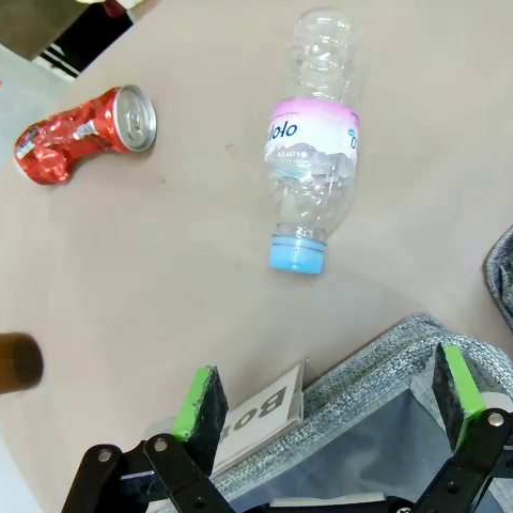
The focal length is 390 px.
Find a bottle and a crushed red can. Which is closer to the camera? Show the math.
Bottle: pixel (310, 150), depth ≈ 20.5 cm
Crushed red can: pixel (115, 122), depth ≈ 24.8 cm
Comparison: 20.5 < 24.8
Answer: bottle
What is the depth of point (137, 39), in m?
0.32
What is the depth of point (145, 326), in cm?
27.8
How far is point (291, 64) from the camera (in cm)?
26.9
